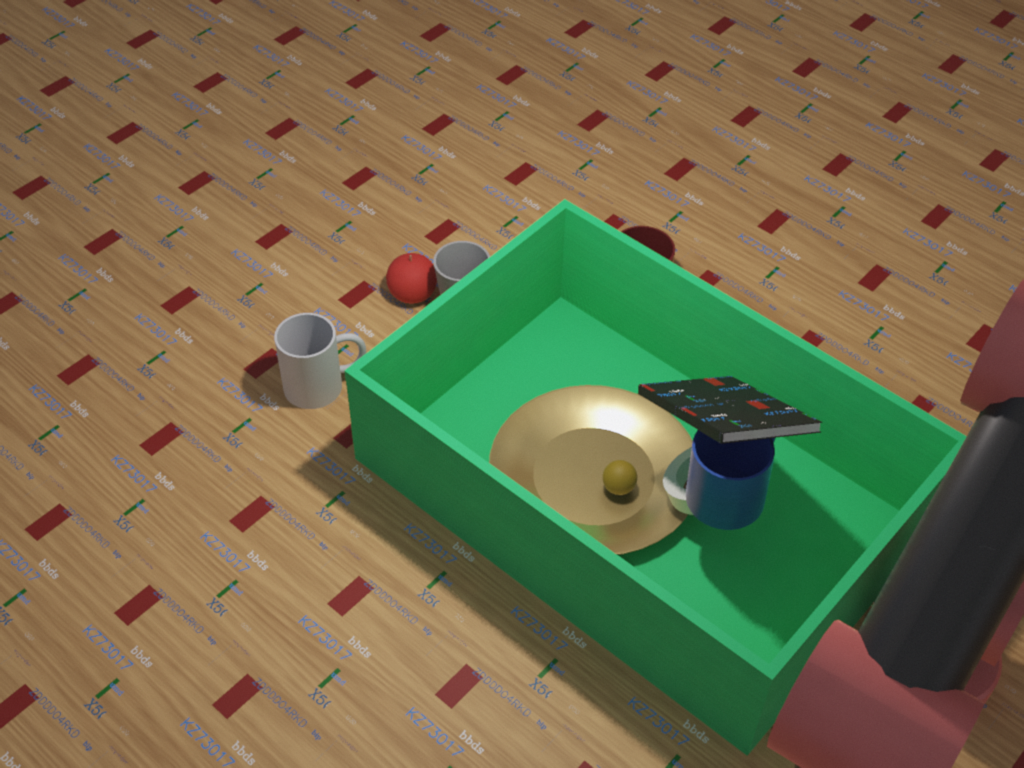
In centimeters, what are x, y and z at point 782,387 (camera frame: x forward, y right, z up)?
(169.0, 33.5, -0.4)

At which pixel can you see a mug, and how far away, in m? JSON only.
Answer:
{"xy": [727, 493], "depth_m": 1.494}

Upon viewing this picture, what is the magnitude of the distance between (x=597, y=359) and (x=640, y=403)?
0.351 ft

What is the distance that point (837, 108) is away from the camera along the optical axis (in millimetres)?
2188

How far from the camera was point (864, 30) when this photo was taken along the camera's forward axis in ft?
7.631

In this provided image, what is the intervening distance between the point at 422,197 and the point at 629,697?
85.9 centimetres

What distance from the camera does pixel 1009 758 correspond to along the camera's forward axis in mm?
1470

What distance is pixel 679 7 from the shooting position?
7.751ft

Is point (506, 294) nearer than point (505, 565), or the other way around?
point (505, 565)

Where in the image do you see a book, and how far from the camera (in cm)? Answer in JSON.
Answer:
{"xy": [729, 409], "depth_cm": 151.5}

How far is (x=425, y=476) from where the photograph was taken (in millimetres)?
1609

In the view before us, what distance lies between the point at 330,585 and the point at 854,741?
789mm

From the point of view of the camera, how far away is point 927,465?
5.227 ft

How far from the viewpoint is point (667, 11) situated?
7.724 ft

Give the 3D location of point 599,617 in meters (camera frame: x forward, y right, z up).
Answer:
(1.514, 0.097, -0.259)

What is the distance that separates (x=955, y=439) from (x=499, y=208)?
2.563 ft

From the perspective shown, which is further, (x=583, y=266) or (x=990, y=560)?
(x=583, y=266)

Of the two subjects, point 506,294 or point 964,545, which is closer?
point 964,545

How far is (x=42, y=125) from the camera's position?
2135mm
